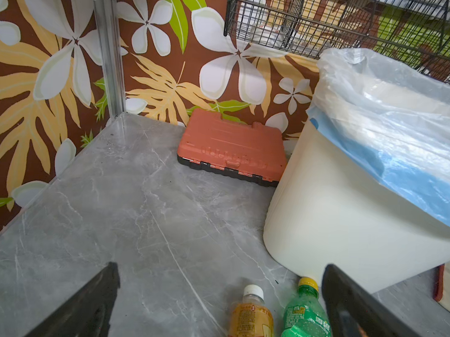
In the camera image, with column numbers increasing leftward, does the green-labelled bottle near (307, 328) have a larger or smaller column number than the gripper? smaller
If a hand at the photo's centre reaches for the green-labelled bottle near (307, 328), does it go left or right? right
Which way should the white-and-blue bag near (428, 137) slide to reach the nearer side edge of the photo, right or left? right
Pulling the white-and-blue bag near (428, 137) to centre it in the picture: is the trailing edge its left or right side? right
